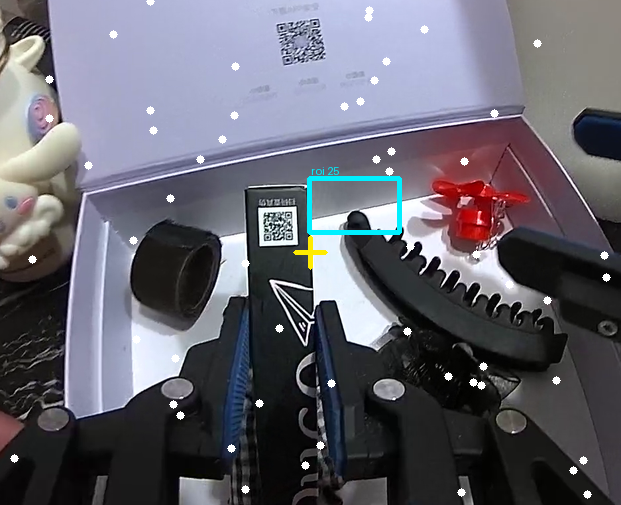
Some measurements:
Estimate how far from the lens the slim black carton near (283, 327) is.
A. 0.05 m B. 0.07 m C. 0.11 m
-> C.
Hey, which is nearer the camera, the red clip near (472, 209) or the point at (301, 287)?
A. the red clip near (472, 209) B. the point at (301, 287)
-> B.
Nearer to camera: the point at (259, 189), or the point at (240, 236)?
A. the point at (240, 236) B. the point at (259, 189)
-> B.
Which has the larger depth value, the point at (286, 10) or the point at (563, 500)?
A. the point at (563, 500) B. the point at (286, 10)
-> B.
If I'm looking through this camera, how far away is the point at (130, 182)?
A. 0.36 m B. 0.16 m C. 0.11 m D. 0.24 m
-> B.
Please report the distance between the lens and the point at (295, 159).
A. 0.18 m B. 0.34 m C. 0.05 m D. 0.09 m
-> A.
